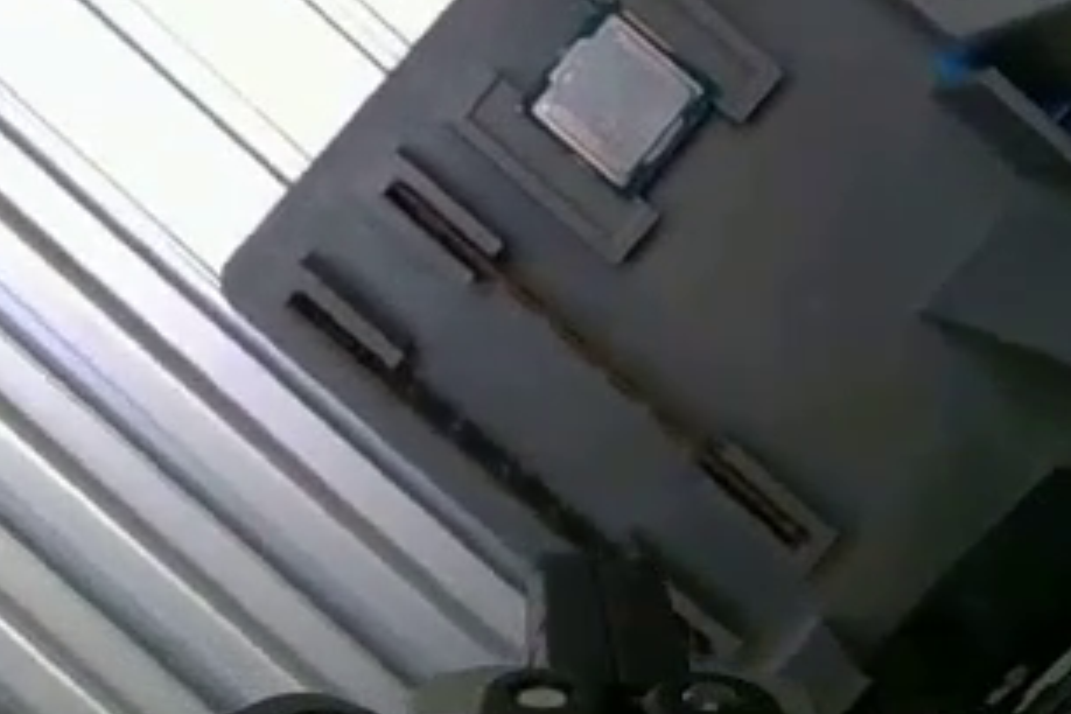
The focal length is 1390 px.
Q: Could a parallel gripper set to 2 centimetres close around the square silver processor chip? Yes or no?
A: No
